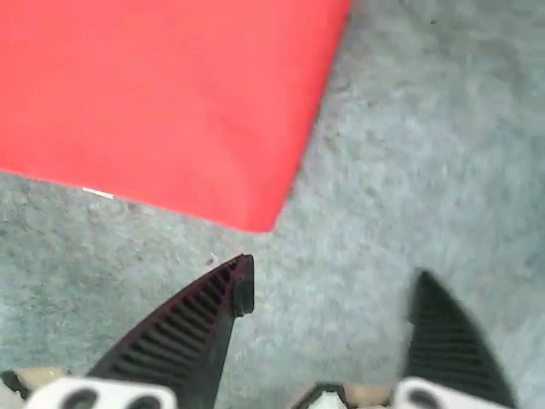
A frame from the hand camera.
How far from the camera would you say point (39, 339) is? No need to be exact. Say it as you would aloud. Twenty-five centimetres
How far from the camera would you say point (519, 360) is? No need to be exact. Say it as you would aloud. Twenty-five centimetres
How far from the camera would you say point (496, 283) is? No need to be exact. Say it as you would aloud. Twenty-three centimetres
How far from the camera would you say point (128, 261) is? No need to be exact. Say it as you would aloud. Twenty-two centimetres
How far from the camera would you say point (395, 152) is? No need to be exact. Say it as you would aloud. Nineteen centimetres
How far from the camera would you say point (490, 256) is? No need to be exact. Say it as you would aloud. Twenty-two centimetres
